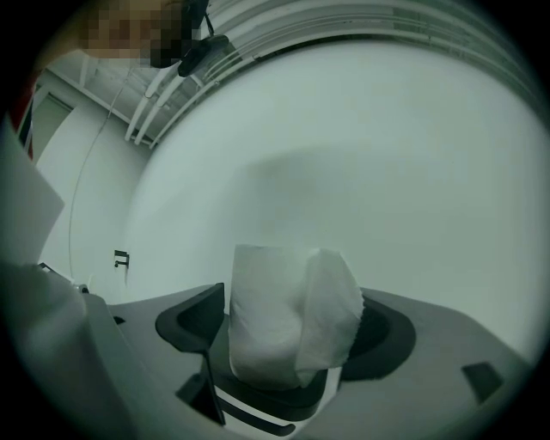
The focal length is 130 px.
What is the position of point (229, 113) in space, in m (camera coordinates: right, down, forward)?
(-0.174, -0.395, 0.390)

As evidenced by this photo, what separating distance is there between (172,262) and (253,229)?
0.270m

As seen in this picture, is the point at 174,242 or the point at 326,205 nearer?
the point at 326,205

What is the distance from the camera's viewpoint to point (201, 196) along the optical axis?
0.281m

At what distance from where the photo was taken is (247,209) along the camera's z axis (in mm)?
205

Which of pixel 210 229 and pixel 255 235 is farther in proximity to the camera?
pixel 210 229

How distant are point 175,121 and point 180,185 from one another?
1.656 m

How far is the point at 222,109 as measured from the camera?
0.458 metres

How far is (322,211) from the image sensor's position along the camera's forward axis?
0.155m

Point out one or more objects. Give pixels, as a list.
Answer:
- loose sheet [333, 310]

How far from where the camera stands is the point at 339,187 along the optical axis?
154 mm

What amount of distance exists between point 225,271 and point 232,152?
25.9cm

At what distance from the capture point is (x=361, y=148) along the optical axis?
0.154 m

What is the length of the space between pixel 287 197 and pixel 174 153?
82.8 cm

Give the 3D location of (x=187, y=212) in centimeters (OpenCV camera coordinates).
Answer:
(-22.4, -1.7, 29.4)

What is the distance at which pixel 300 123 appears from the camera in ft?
0.715

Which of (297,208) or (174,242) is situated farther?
(174,242)

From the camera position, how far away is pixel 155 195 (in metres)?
0.532
